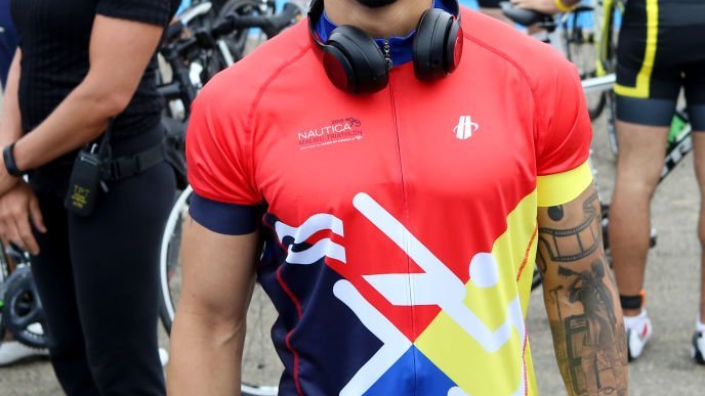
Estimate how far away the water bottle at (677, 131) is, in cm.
592.2
